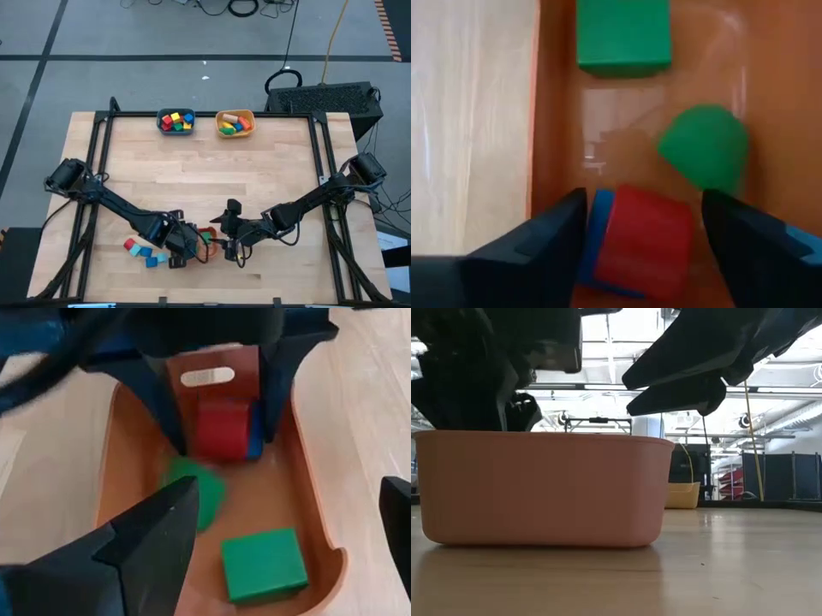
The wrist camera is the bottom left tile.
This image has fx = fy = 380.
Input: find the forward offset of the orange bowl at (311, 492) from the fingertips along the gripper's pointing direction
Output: 68 mm
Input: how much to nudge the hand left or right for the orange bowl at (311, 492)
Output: 17 mm right
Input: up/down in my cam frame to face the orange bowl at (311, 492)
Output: down
